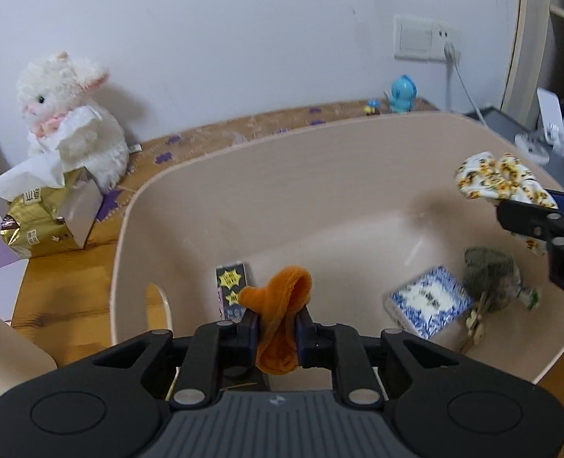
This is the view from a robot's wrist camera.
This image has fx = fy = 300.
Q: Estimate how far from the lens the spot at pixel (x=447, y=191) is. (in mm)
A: 269 mm
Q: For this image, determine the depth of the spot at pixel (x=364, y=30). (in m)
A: 0.426 m
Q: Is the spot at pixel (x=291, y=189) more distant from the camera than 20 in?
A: nope
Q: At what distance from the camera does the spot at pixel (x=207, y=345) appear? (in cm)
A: 8.4 cm
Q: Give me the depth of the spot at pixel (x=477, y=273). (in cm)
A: 21.5 cm
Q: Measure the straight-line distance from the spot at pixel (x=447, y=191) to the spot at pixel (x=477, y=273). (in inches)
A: 3.7 in
